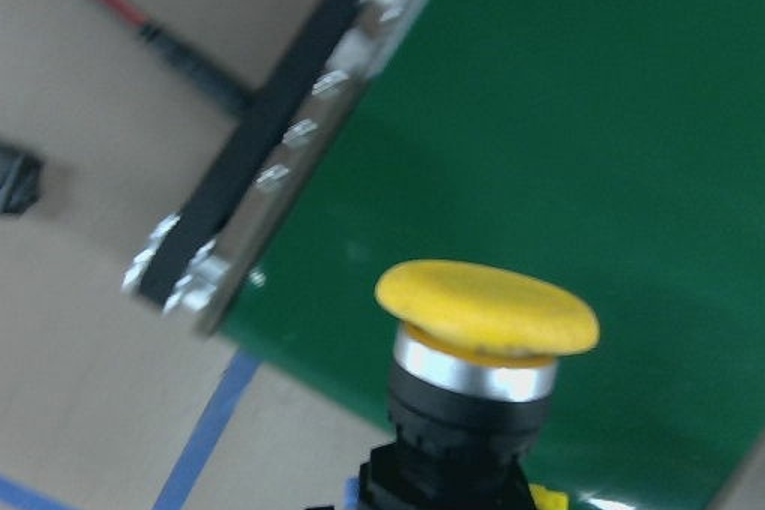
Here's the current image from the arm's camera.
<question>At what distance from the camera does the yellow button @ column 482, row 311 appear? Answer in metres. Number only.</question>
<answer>0.127</answer>
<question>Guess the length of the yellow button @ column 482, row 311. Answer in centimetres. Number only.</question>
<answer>4.4</answer>
